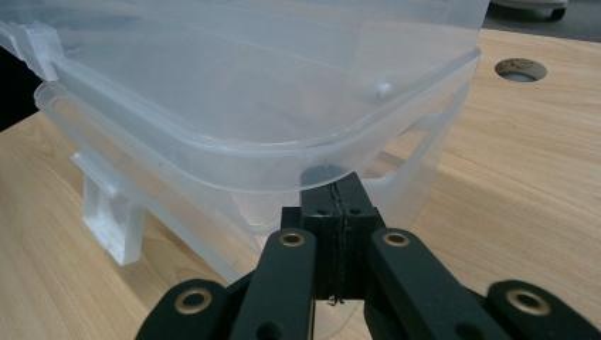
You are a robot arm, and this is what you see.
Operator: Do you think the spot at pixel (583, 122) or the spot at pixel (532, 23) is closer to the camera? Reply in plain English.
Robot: Measured from the camera, the closer of the spot at pixel (583, 122) and the spot at pixel (532, 23) is the spot at pixel (583, 122).
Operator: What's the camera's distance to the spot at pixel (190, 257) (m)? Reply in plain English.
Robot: The spot at pixel (190, 257) lies at roughly 0.252 m from the camera.
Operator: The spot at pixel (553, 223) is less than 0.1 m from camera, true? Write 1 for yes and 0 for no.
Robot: 0
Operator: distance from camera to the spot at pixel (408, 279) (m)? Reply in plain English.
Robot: Measured from the camera, the spot at pixel (408, 279) is 0.060 m away.
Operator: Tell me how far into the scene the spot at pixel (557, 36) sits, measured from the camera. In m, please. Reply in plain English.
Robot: The picture puts the spot at pixel (557, 36) at a depth of 1.372 m.
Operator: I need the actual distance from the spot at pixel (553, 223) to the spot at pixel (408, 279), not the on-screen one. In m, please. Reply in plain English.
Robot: The actual distance between the spot at pixel (553, 223) and the spot at pixel (408, 279) is close to 0.230 m.
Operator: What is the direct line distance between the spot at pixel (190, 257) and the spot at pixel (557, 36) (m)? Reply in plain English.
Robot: The direct distance between the spot at pixel (190, 257) and the spot at pixel (557, 36) works out to 1.804 m.
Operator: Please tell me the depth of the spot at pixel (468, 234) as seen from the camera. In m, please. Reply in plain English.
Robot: The range from the camera to the spot at pixel (468, 234) is 0.227 m.
